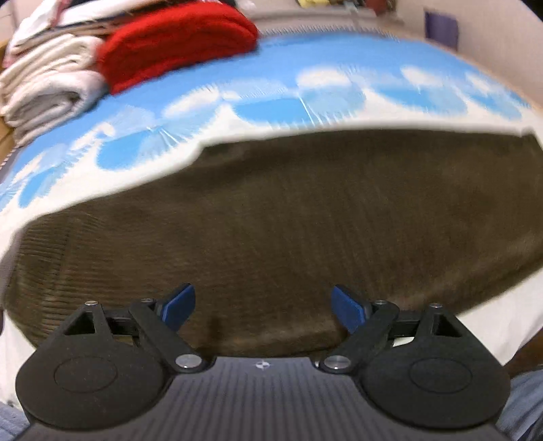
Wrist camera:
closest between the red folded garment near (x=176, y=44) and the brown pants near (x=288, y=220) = brown pants
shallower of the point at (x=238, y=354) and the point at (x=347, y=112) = point at (x=238, y=354)
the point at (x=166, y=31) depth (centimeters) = 58
